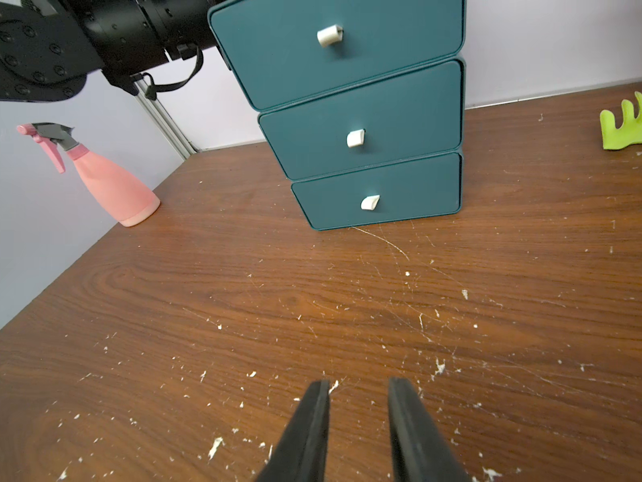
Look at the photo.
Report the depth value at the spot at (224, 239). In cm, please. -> Maybe 44.7 cm.
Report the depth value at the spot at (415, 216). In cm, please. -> Maybe 31.7 cm.
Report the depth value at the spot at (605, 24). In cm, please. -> Maybe 32.5 cm.
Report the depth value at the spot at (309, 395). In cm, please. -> Maybe 8.5 cm.
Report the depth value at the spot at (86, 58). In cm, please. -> Maybe 22.6 cm.
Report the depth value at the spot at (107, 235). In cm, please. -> Maybe 63.2 cm.
